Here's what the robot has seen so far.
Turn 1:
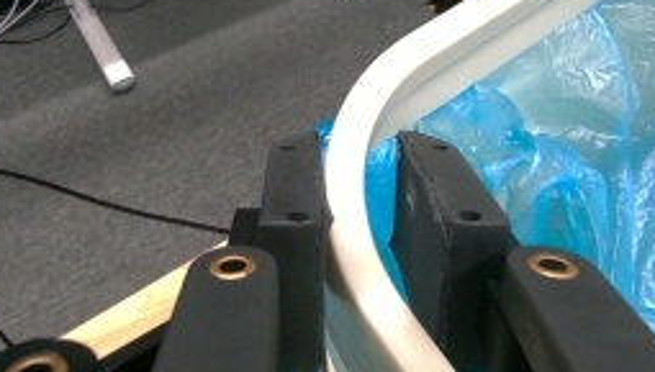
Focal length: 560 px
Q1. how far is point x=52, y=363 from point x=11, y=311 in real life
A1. 1.228 metres.

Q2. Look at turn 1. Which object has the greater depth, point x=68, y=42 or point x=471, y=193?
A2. Point x=68, y=42.

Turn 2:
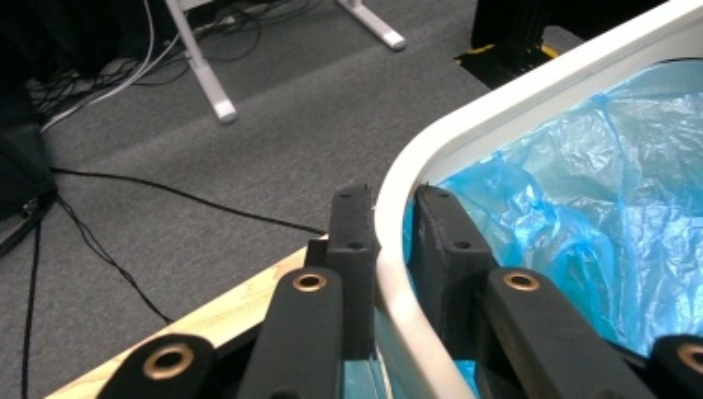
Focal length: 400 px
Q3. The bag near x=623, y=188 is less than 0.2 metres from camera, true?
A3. Yes.

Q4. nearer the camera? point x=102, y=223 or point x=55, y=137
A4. Point x=102, y=223.

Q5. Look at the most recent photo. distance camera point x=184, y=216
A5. 1.252 metres.

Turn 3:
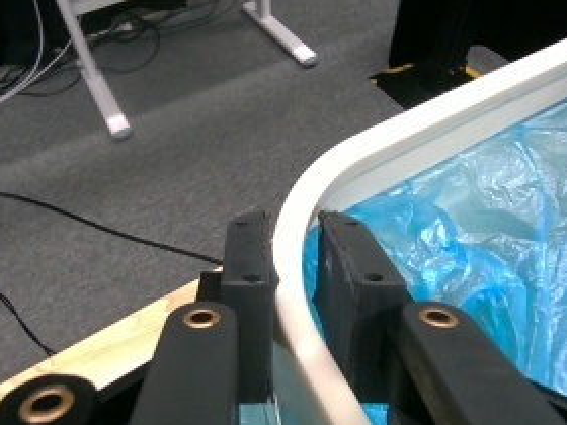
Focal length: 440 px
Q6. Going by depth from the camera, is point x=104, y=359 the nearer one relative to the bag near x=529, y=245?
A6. No.

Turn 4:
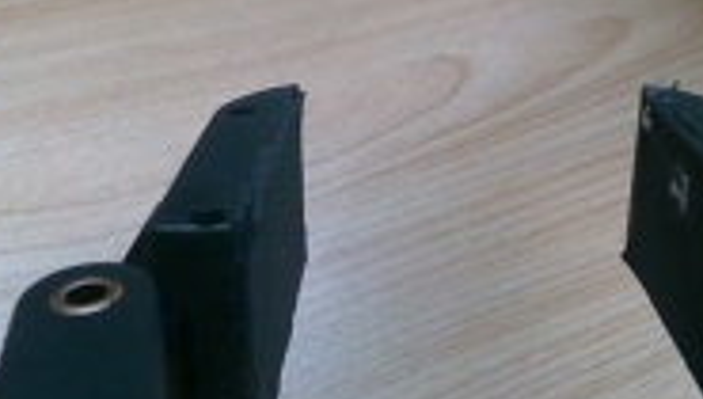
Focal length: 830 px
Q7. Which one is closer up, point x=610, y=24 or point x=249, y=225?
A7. Point x=249, y=225.

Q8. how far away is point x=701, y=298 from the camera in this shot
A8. 0.085 metres.

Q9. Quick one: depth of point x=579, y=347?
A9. 0.165 metres.

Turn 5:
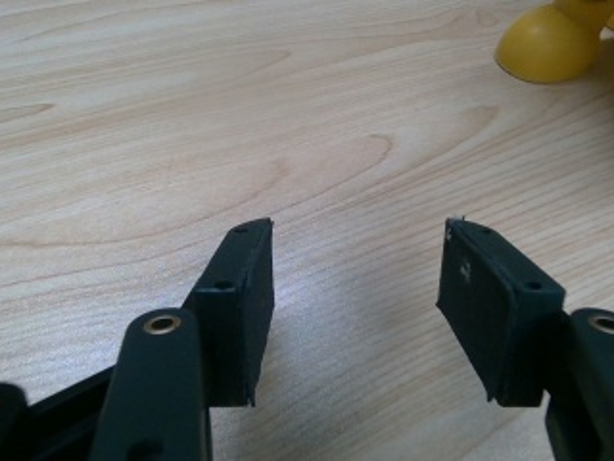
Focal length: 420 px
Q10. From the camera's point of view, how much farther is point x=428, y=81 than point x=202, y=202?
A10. 0.039 metres.

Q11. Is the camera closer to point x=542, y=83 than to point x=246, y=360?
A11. No.

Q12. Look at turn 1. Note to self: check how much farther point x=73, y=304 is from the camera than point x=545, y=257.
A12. 1.039 metres.

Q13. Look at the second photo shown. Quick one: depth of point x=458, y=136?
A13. 0.126 metres.

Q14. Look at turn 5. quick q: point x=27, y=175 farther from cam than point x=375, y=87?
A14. No.

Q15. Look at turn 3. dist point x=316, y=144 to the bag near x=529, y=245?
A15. 1.283 metres.

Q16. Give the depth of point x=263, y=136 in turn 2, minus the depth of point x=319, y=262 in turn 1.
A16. 1.337 metres.

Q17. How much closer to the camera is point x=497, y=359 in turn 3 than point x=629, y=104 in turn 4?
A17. 0.138 metres.

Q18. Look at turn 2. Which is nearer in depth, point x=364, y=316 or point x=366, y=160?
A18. Point x=364, y=316.

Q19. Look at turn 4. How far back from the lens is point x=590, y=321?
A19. 0.168 metres.

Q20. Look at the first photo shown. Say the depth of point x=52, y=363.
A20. 0.060 metres.

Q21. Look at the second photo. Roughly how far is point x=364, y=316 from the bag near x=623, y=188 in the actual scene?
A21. 0.125 metres.

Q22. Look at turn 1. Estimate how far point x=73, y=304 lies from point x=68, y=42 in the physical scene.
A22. 0.854 metres.

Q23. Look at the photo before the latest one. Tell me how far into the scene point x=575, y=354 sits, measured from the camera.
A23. 0.165 metres.

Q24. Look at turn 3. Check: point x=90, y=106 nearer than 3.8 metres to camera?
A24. Yes.

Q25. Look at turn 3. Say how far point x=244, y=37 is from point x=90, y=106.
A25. 0.667 metres.

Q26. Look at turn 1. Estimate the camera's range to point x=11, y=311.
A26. 1.103 metres.

